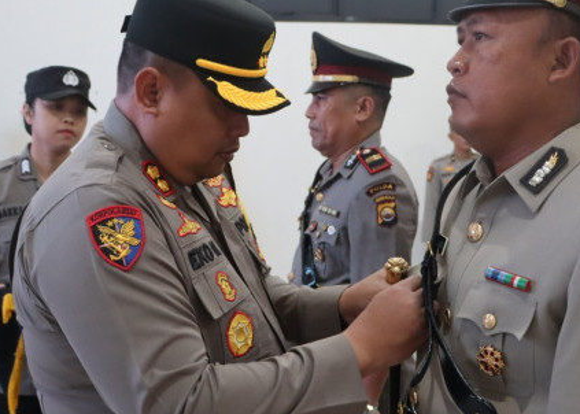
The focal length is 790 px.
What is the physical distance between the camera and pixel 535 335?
1.09m

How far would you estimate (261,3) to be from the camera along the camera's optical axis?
652cm

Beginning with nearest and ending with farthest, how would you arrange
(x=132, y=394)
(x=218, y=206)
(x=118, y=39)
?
1. (x=132, y=394)
2. (x=218, y=206)
3. (x=118, y=39)

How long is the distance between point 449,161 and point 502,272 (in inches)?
216

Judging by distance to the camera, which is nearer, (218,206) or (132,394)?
(132,394)

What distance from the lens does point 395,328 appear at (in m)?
1.17

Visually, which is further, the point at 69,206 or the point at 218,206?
the point at 218,206

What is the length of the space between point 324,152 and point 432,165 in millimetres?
3791

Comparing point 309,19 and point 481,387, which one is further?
point 309,19

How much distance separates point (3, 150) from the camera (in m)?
6.49

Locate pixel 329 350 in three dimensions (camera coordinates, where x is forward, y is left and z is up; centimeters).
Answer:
(115, -6, -21)

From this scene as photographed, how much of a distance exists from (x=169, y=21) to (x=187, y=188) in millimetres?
324

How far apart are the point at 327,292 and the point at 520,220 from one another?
528 mm

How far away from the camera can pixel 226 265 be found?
1288mm

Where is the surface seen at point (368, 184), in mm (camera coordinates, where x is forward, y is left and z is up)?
(2640, -261, 75)

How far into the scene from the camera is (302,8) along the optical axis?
6580 millimetres

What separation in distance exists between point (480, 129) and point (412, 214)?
147cm

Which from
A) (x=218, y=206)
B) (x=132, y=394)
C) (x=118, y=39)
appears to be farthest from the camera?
(x=118, y=39)

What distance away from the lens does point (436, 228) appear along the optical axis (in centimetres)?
136

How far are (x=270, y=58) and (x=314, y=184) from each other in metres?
3.62

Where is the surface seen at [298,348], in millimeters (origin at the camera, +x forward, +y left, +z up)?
(1176, -12, -214)

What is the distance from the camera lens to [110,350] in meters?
1.07

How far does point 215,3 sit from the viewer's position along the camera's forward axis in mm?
1217
